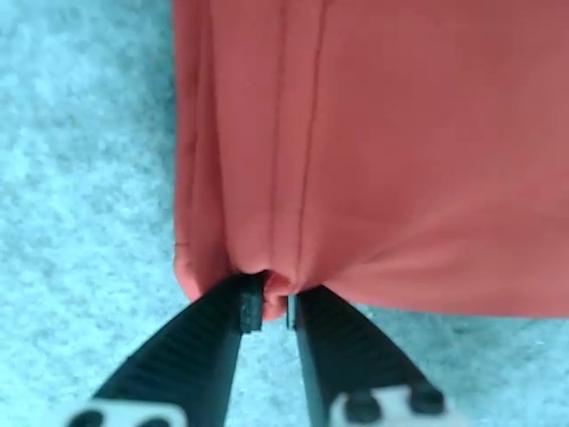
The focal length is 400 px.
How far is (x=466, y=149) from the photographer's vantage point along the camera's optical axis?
3.76 inches

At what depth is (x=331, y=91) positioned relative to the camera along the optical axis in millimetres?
85

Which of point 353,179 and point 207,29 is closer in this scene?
point 207,29

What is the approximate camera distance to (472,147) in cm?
9.5

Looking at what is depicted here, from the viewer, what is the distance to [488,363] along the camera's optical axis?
0.175 m

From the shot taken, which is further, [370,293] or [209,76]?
[370,293]

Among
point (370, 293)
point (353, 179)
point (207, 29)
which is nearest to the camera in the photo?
point (207, 29)

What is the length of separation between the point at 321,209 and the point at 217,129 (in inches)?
1.32

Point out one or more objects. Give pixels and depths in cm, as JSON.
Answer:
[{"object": "red shirt", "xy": [381, 151], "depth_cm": 9.4}]

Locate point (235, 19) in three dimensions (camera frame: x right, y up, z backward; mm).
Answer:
(-9, 36, -74)

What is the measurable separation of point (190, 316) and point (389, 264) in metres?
0.058

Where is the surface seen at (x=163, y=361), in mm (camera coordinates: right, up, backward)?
(-27, -33, -90)

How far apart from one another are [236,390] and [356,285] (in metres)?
0.080

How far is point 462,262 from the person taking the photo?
11.9 centimetres

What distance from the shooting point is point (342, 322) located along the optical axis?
104 mm

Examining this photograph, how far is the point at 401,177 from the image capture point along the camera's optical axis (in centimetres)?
9.9

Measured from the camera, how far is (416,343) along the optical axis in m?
0.159

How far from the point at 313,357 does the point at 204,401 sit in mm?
26
